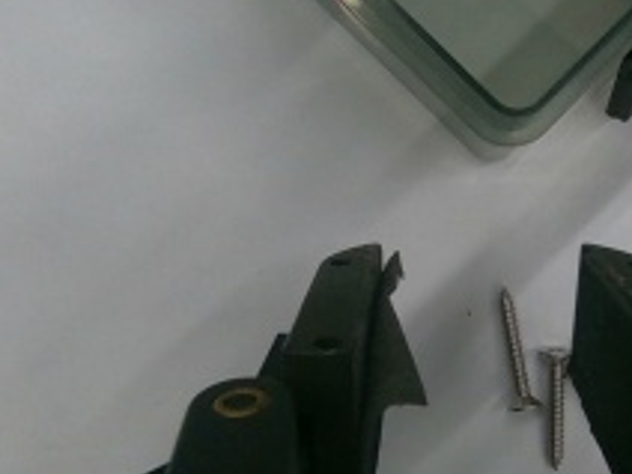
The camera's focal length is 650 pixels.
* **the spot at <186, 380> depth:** 13.3 centimetres.
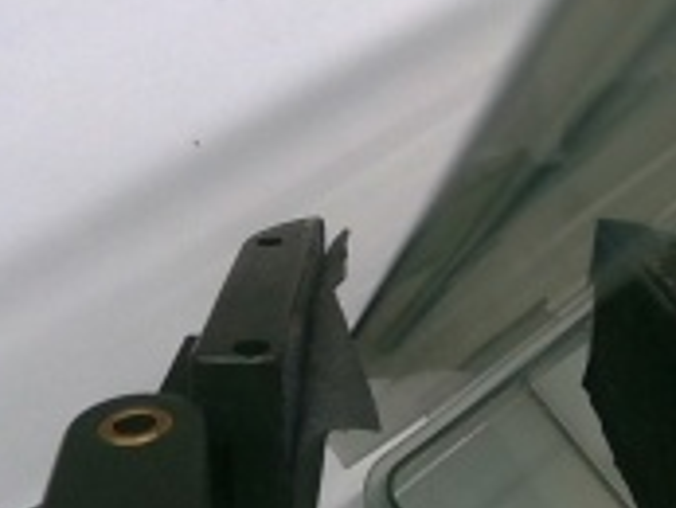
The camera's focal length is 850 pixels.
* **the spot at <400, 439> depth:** 14.0 centimetres.
